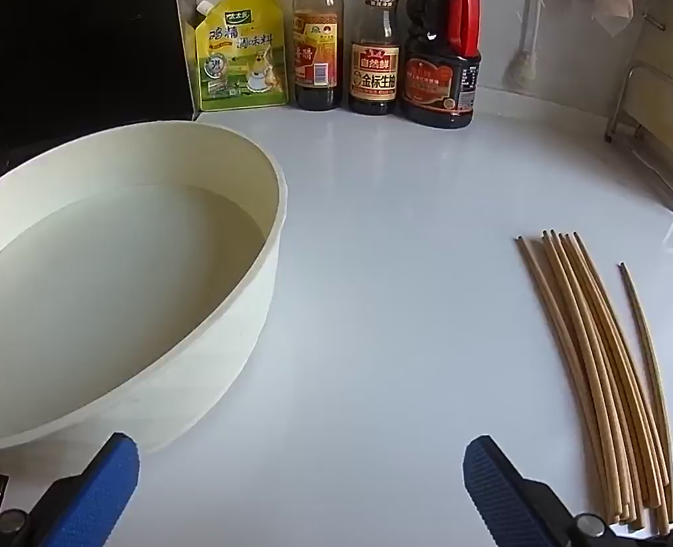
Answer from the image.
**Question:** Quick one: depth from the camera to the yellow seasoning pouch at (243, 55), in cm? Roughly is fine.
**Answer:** roughly 50 cm

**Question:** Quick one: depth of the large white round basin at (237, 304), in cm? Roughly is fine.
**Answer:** roughly 16 cm

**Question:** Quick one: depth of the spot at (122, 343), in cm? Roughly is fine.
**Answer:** roughly 20 cm

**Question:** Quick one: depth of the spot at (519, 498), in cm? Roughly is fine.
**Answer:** roughly 7 cm

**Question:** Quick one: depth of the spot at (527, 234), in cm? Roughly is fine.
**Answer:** roughly 34 cm

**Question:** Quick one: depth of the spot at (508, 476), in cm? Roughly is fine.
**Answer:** roughly 8 cm

